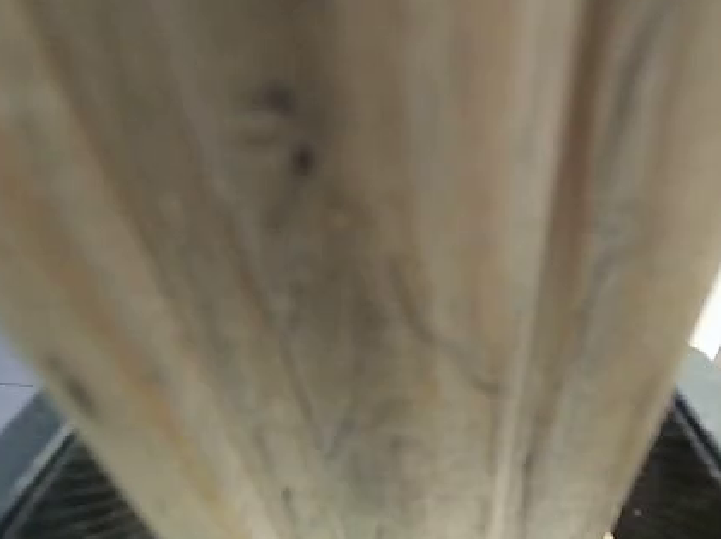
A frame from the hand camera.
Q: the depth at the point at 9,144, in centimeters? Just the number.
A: 4.3
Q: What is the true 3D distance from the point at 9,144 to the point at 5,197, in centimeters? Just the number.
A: 0.5
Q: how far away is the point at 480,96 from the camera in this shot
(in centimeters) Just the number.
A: 4.1
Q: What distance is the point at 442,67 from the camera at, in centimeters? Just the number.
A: 4.1
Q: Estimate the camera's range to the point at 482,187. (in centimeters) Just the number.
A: 4.4
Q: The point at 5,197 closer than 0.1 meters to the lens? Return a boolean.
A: True
